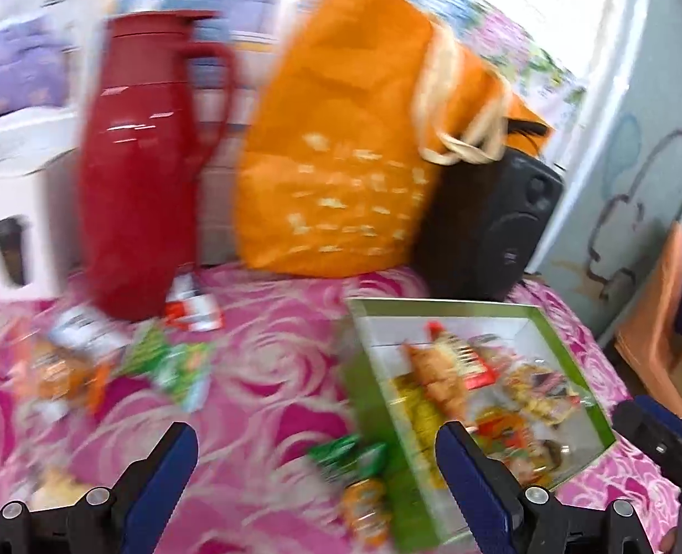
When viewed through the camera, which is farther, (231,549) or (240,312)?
(240,312)

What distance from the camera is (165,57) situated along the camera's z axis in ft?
0.672

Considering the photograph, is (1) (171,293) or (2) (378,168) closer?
(1) (171,293)

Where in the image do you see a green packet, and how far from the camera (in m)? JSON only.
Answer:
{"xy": [348, 455], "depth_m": 0.217}

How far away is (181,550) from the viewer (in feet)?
0.475

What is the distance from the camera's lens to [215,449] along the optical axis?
0.214 m

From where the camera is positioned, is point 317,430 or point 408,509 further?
point 317,430

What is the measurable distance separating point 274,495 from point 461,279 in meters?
0.308

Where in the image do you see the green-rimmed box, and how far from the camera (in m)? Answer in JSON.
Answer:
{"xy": [442, 306], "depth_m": 0.335}

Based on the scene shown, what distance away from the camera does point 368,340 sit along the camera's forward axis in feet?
0.851

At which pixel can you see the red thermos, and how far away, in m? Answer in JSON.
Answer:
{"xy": [138, 176], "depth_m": 0.240}

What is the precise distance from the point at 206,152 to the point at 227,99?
47 mm

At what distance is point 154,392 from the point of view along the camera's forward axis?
23.2 centimetres

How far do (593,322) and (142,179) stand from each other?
1.302 meters

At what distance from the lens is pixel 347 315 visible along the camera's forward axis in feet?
0.966

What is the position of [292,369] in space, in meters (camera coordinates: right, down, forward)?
(-0.044, 0.083, 0.297)

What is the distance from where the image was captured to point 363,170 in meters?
0.349

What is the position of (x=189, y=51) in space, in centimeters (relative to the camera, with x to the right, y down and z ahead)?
(-11.2, -18.4, 20.7)

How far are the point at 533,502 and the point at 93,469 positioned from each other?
257mm

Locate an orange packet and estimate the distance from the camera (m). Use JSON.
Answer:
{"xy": [367, 502], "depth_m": 0.203}

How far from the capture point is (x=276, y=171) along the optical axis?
0.296 meters
